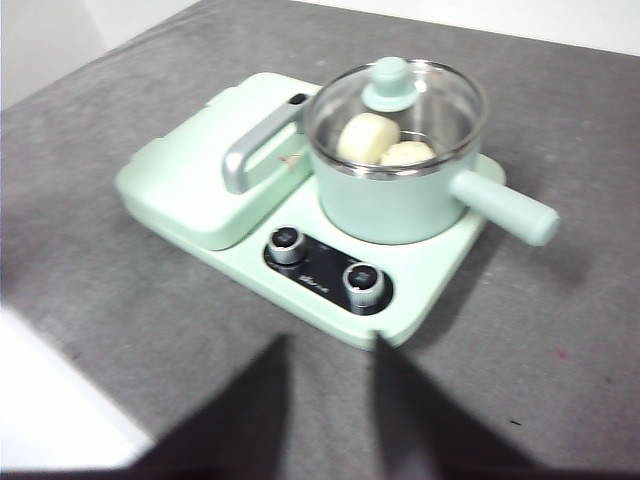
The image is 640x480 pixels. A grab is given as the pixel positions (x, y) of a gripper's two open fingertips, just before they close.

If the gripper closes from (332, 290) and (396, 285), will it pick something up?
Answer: Yes

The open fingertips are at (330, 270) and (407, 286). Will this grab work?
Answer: Yes

